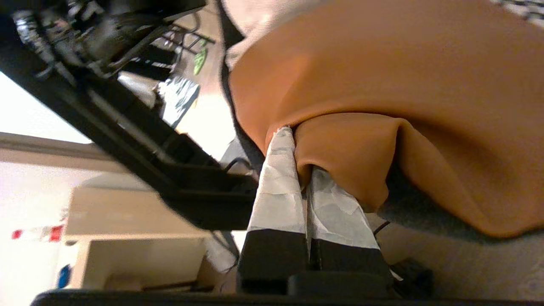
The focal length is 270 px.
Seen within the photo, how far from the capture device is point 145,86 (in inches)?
149.98

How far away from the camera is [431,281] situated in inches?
26.11
